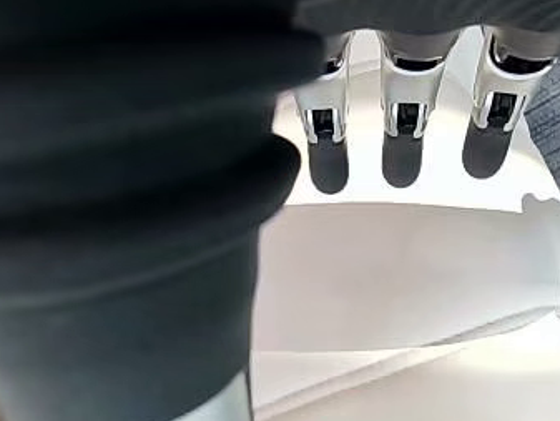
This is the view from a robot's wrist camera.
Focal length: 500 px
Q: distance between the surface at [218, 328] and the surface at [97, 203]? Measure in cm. 2.2
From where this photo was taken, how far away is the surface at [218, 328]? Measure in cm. 6.7
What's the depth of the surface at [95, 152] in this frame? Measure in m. 0.054
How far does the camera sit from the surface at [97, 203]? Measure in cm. 5.6
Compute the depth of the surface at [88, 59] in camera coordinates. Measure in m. 0.050
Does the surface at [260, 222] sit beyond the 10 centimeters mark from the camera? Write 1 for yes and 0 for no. 0
